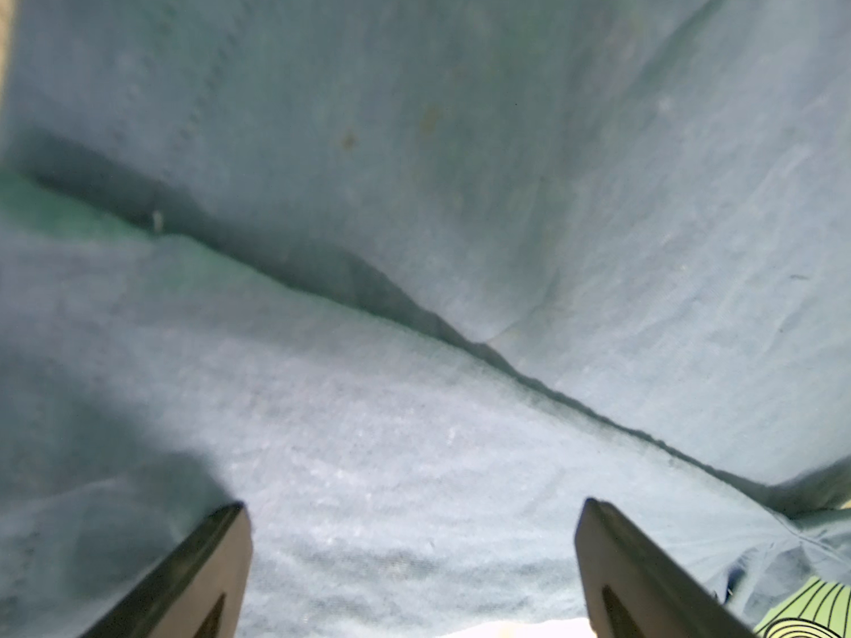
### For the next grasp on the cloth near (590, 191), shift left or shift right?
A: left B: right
B

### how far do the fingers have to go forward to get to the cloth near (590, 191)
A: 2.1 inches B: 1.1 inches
B

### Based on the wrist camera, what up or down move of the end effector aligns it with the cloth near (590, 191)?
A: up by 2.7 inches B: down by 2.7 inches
A

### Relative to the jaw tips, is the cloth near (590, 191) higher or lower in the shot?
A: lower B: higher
B

